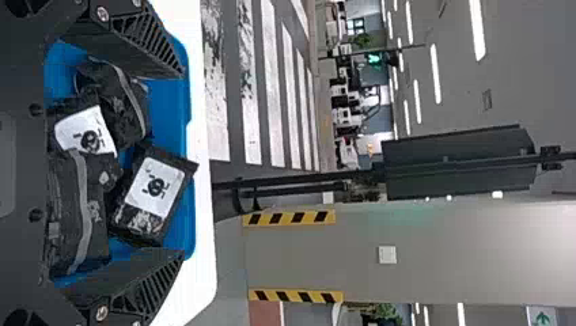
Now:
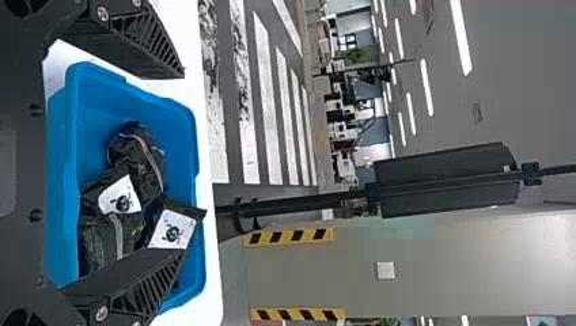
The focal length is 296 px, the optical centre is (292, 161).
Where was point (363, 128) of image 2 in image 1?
[367, 115]
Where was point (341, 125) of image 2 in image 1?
[346, 111]
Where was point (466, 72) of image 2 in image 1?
[479, 57]
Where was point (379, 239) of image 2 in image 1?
[382, 224]
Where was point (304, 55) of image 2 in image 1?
[311, 37]
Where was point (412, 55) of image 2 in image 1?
[421, 40]
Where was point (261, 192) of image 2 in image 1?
[263, 173]
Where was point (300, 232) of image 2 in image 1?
[301, 214]
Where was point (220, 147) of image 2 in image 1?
[221, 123]
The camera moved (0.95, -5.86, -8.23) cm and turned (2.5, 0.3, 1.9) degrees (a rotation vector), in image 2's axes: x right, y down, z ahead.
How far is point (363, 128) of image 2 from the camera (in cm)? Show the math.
In image 1: (367, 115)
Lens distortion: small
Corrected for the turn = (367, 115) rotated by (-2.5, -0.3, -1.9) degrees = (364, 126)
Parallax in y = 126 - 128 = -2 px, too small to triangulate
Estimated depth ≈ 759.3 cm
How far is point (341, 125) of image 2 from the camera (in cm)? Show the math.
In image 1: (346, 111)
Lens distortion: small
Corrected for the turn = (346, 111) rotated by (-2.5, -0.3, -1.9) degrees = (343, 123)
Parallax in x = 343 - 341 = 2 px, too small to triangulate
Estimated depth ≈ 776.9 cm
